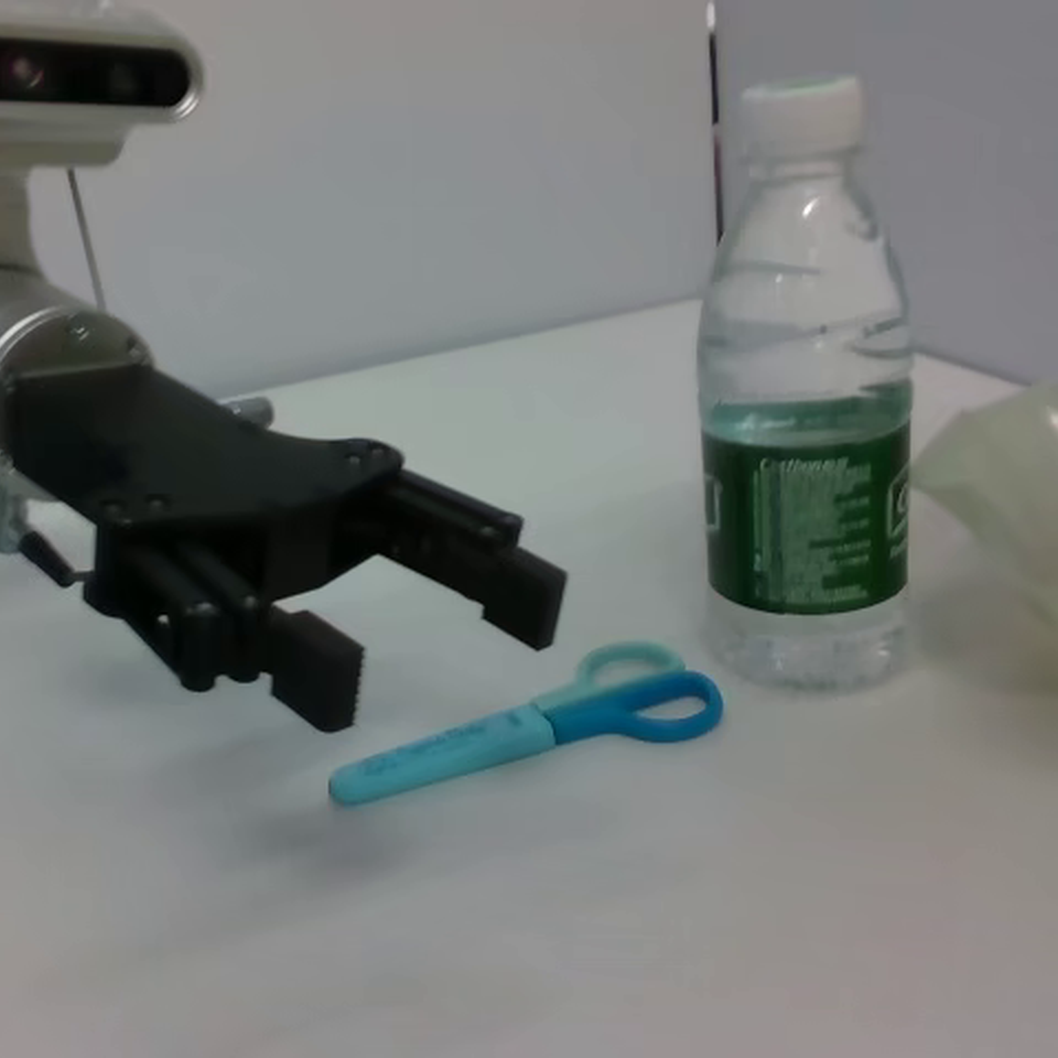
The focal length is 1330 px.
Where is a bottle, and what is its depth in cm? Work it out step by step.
Pixel: (803, 386)
Edge pixels: (805, 84), (805, 686)
Apparent size = 686 - 84 = 602 px
Actual size ~ 17.3 cm
Depth = focal length * actual size / apparent size = 1330 * 17.3 / 602 = 38.2 cm
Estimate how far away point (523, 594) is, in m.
0.312
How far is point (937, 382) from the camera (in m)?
0.663
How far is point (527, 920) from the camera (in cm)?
33.2
